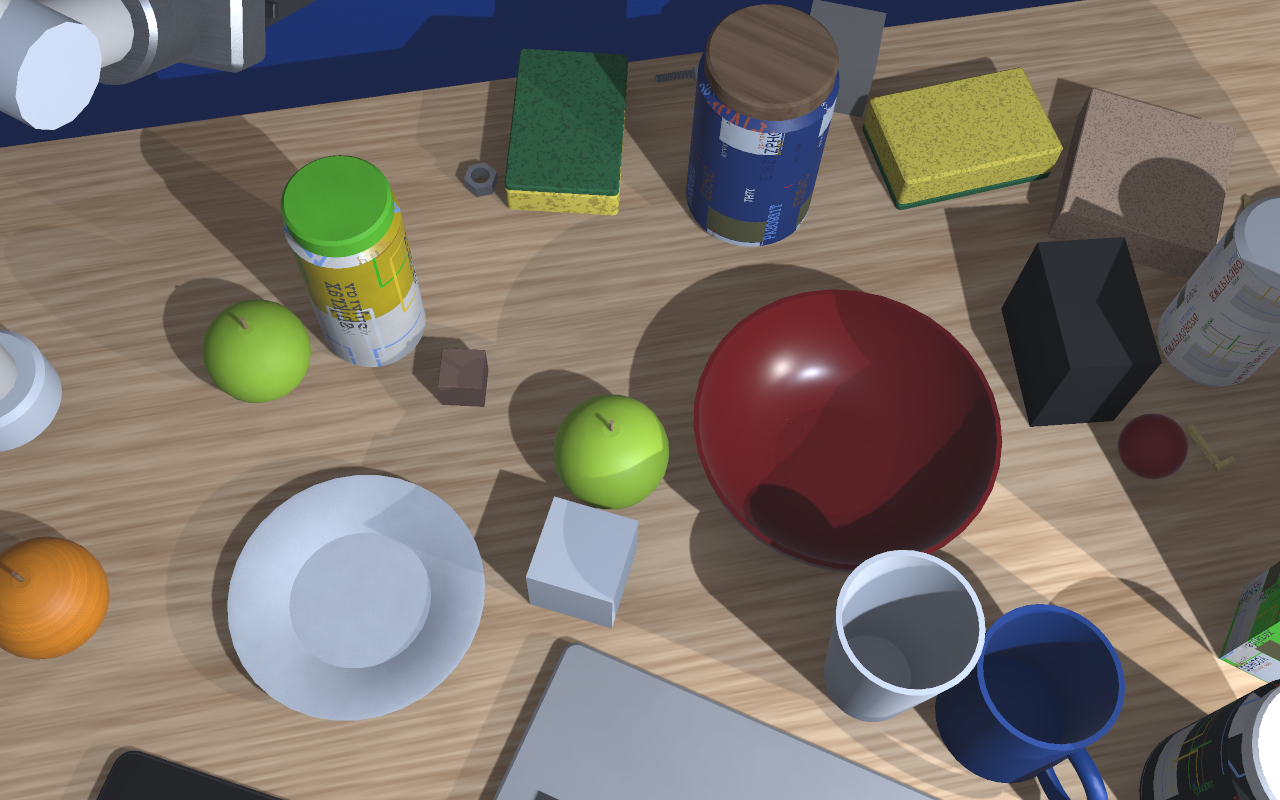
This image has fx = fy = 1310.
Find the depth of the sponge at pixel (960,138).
87.2 cm
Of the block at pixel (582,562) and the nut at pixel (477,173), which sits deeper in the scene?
The nut
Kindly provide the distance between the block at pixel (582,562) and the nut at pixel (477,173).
30.3 cm
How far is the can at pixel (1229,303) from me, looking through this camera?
76.0 cm
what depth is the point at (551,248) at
86.4 cm
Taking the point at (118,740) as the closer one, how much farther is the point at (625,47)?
42.1 cm
